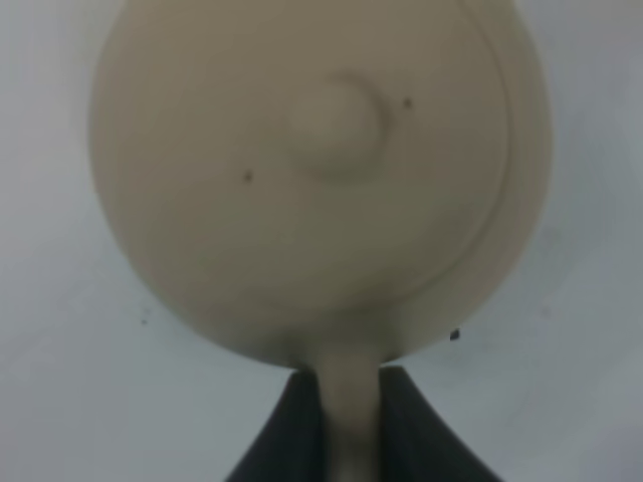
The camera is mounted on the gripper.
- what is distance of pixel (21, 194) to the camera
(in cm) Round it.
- I'd estimate 16 cm.
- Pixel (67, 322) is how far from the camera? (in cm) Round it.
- Maybe 18 cm.
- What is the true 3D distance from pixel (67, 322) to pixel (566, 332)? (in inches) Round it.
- My estimate is 6 in.
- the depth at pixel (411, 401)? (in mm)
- Roughly 100 mm.
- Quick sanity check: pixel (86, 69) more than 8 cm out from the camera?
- yes
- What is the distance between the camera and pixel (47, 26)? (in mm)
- The camera is 156 mm from pixel (47, 26).
